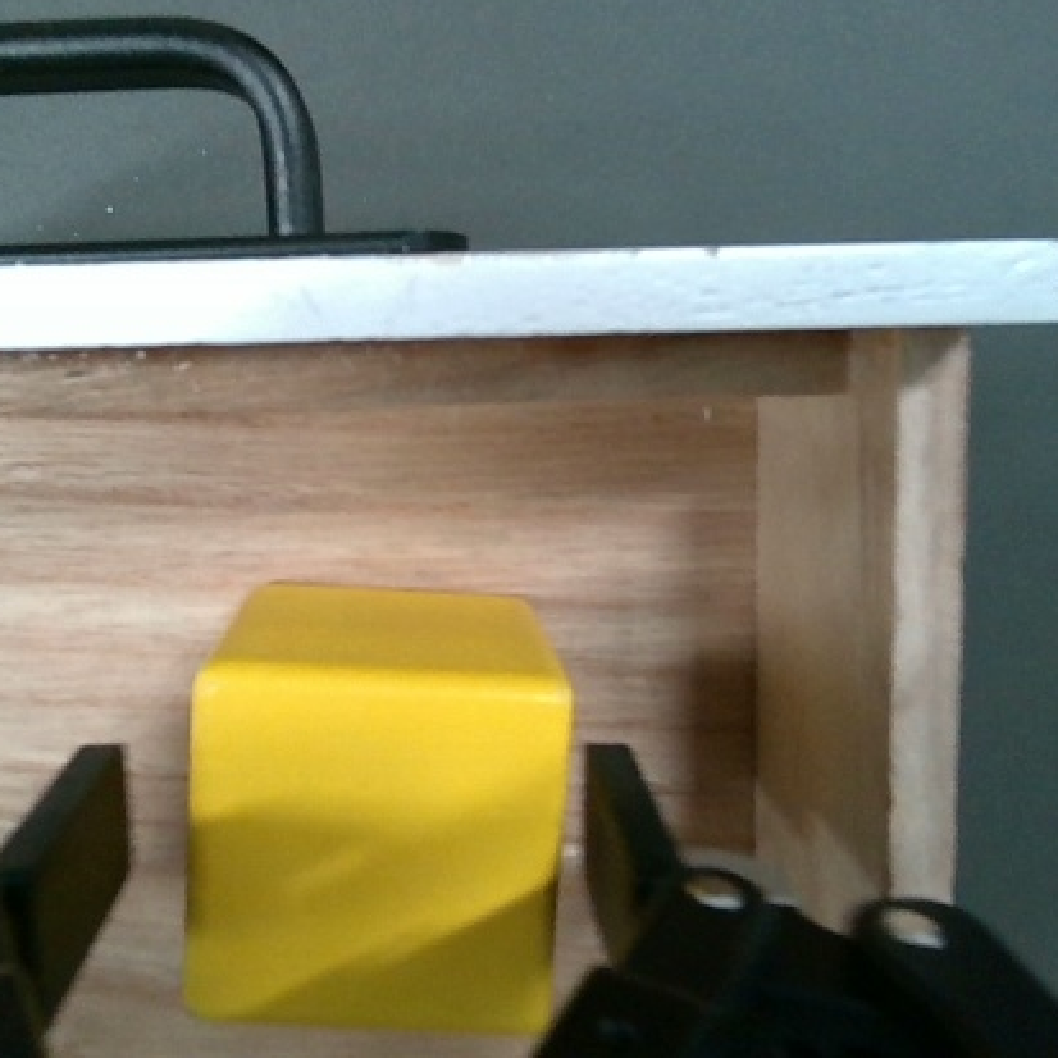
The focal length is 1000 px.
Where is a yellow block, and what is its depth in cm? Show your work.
Position in the image: (377, 803)
Edges: (188, 798), (564, 819)
Span in the image = √((564 − 188)² + (819 − 798)²) = 377 px
Physical span ≈ 4.9 cm
Distance from the camera = focal length × physical span / span in the image = 1000 × 4.9 / 377 = 13.0 cm
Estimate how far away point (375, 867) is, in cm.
13.0
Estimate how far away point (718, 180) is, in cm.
27.9
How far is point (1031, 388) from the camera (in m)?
0.290
